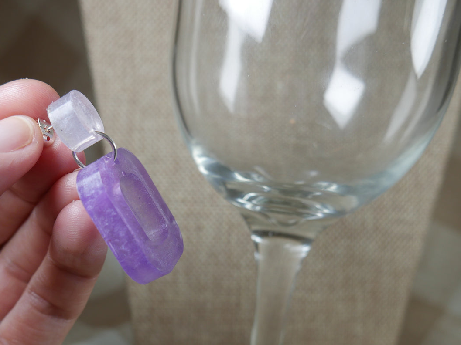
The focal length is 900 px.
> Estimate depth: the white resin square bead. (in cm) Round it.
It's 21 centimeters away.
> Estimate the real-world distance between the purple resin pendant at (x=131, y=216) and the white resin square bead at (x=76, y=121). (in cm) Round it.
It comes to 3 centimeters.
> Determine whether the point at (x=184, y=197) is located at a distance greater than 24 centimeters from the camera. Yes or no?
Yes
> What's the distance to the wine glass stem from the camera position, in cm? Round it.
Its depth is about 28 centimeters.
